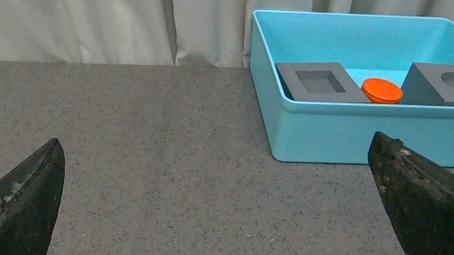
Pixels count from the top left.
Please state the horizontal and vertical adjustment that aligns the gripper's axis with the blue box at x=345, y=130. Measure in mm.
183 mm to the right / 186 mm down
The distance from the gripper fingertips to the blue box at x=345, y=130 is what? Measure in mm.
362 mm
